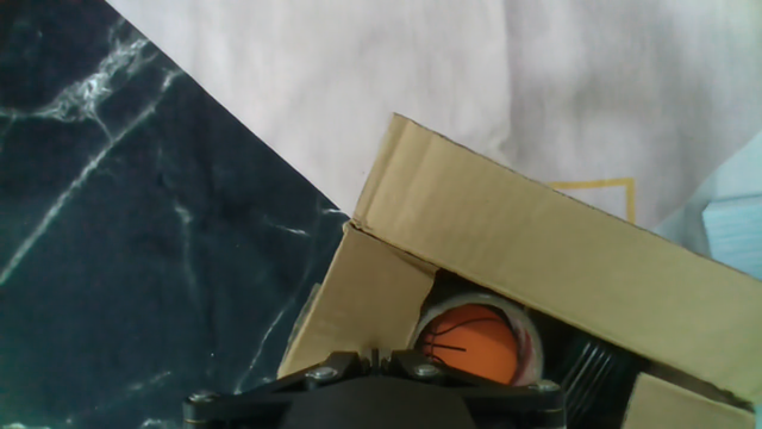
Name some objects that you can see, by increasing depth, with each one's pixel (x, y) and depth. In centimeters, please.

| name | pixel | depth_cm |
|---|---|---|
| open cardboard box | [428, 203] | 23.2 |
| light blue face mask | [734, 227] | 25.3 |
| tape roll | [529, 371] | 32.4 |
| orange ball | [476, 340] | 32.5 |
| white cloth | [656, 94] | 38.7 |

